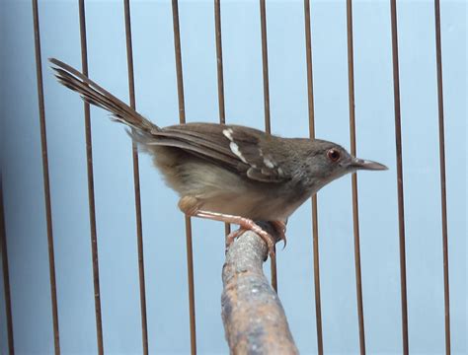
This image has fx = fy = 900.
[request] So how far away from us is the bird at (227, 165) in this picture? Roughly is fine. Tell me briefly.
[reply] 32 cm, roughly.
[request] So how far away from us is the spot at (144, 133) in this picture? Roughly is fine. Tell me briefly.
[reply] 33 cm, roughly.
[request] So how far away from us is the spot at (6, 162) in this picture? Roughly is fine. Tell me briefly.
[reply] 42 cm, roughly.
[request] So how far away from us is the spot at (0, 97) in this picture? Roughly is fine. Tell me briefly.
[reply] 42 cm, roughly.
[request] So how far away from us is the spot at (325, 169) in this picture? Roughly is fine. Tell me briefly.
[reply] 34 cm, roughly.
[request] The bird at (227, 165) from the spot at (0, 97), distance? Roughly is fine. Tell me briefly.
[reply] Close to 15 cm.
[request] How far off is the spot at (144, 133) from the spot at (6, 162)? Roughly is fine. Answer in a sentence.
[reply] They're about 12 cm apart.
